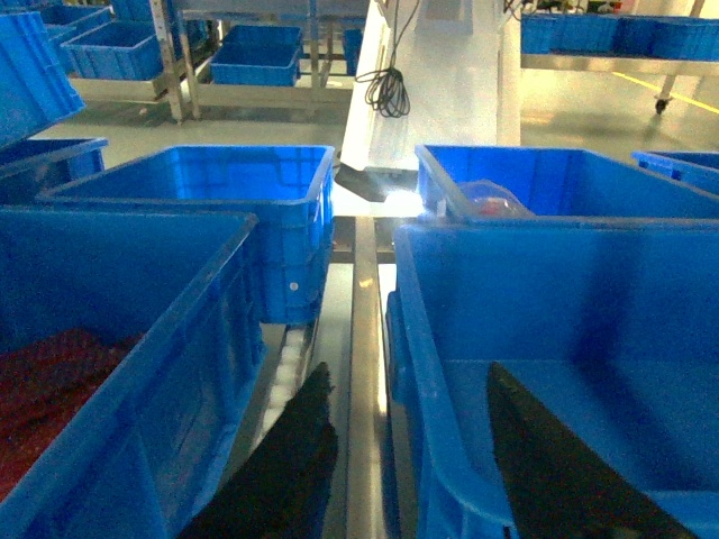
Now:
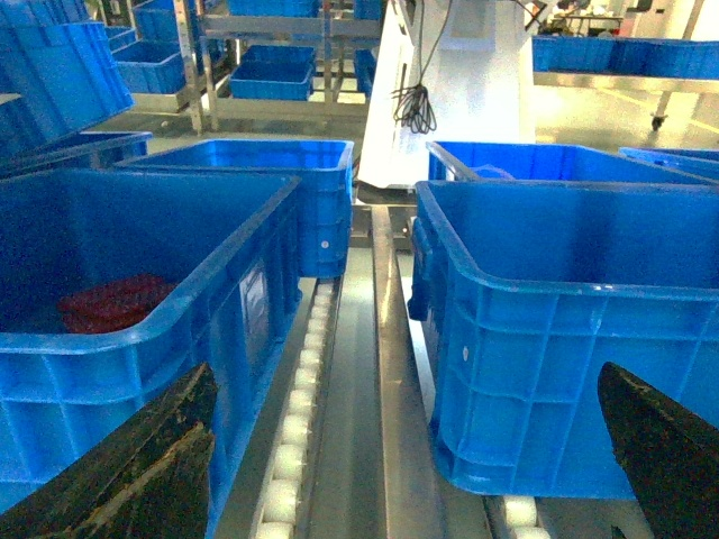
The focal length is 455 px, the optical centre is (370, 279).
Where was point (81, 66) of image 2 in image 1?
[11, 67]
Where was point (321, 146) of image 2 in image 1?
[299, 152]
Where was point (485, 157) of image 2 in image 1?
[481, 168]
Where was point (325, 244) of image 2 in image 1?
[294, 286]
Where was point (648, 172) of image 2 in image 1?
[672, 193]
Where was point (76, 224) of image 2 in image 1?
out of view
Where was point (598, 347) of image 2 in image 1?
out of view
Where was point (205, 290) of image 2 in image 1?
[47, 502]
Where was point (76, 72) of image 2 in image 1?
[5, 74]
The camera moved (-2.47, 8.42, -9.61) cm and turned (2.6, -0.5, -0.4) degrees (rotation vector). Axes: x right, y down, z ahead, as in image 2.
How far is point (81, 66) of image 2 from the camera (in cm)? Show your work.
Same point in image 1: (11, 67)
Lens distortion: small
With the camera's turn undone = (11, 67) rotated by (-2.6, 0.5, 0.4) degrees = (26, 91)
Disparity in x = 26 - 81 = -55 px
Pixels from centre = 26 - 370 = -344 px
Depth = (focal length * move right - pixels from centre * move ahead) / disparity = (455 * (-2.47) - (-344) * (-9.61)) / (-55) = (-1123.85 - 3305.84) / (-55) = -4429.69 / (-55) = 80.5 cm
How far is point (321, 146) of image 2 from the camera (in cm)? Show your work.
Same point in image 1: (299, 152)
Lens distortion: small
With the camera's turn undone = (299, 152) rotated by (-2.6, 0.5, 0.4) degrees = (305, 174)
Disparity in y = 174 - 146 = 28 px
Pixels from centre = 174 - 279 = -105 px
Depth = (focal length * move down - pixels from centre * move ahead) / disparity = (455 * 8.42 - (-105) * (-9.61)) / 28 = (3831.1 - 1009.05) / 28 = 2822.05 / 28 = 100.8 cm
